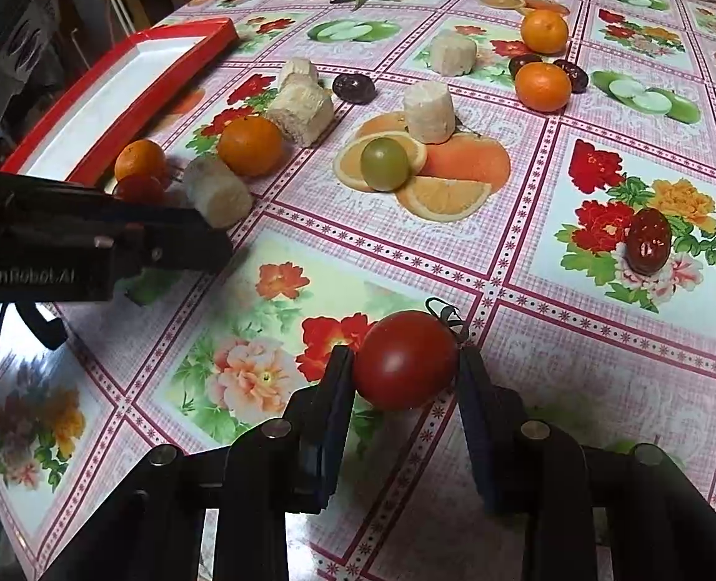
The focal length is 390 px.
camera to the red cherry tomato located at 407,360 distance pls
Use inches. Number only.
4.1
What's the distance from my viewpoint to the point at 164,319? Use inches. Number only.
6.7
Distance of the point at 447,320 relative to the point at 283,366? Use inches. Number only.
2.6
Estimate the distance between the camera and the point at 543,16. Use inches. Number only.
7.6
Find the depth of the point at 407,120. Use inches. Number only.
7.3
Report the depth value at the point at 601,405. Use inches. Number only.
4.5
